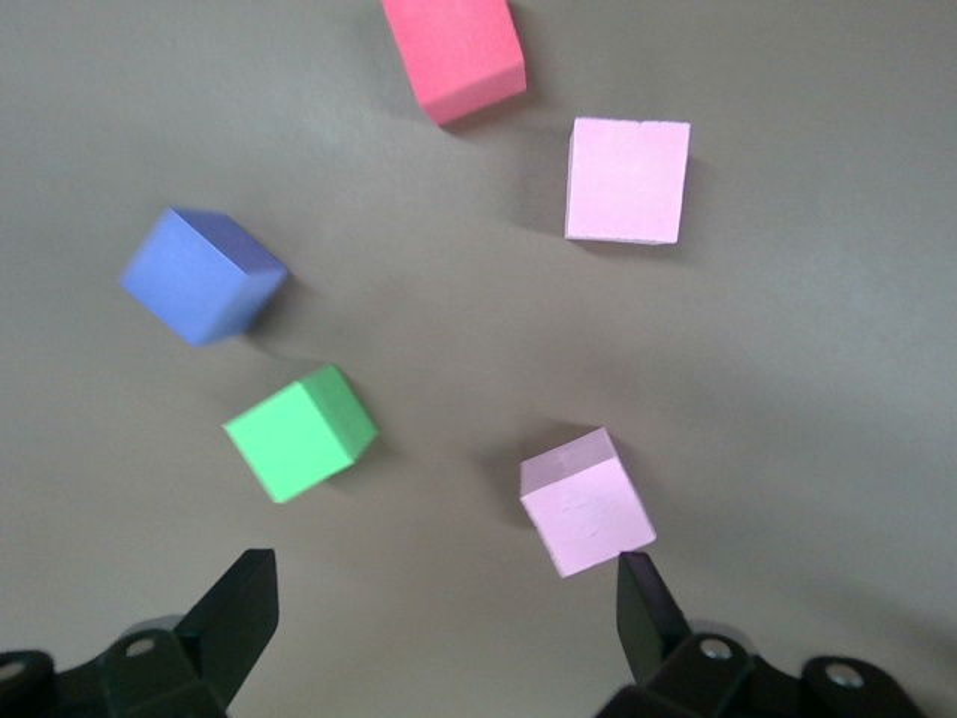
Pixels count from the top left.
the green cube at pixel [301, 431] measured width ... 0.084 m
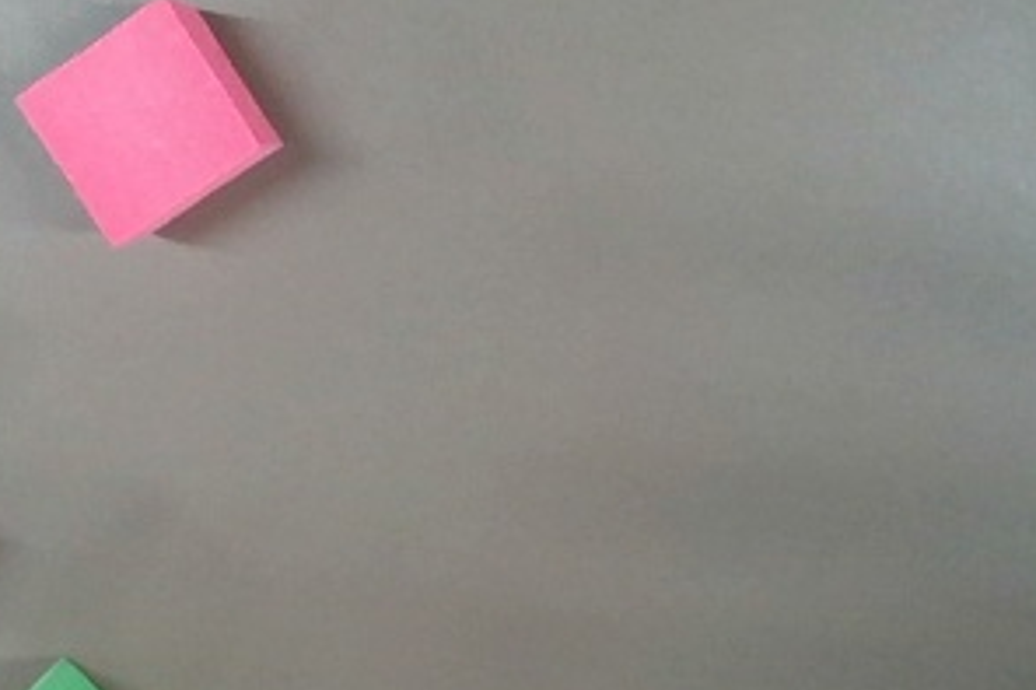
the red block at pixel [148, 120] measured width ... 0.066 m
